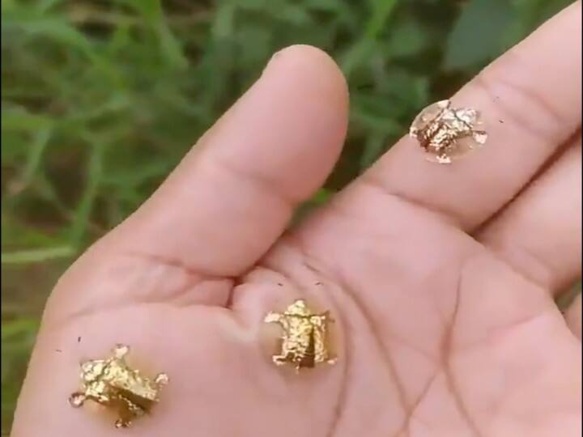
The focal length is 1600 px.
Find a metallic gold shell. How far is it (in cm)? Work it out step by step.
Location: (118, 387)
Edge pixels: (81, 377), (158, 398)
Apparent size = √((158 - 81)² + (398 - 377)²) = 80 px
Physical size ≈ 1.3 cm
Distance from the camera = focal length · physical size / apparent size = 1600 · 1.3 / 80 = 26.0 cm
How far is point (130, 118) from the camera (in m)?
0.322
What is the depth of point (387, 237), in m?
0.287
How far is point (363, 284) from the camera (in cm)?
28.4
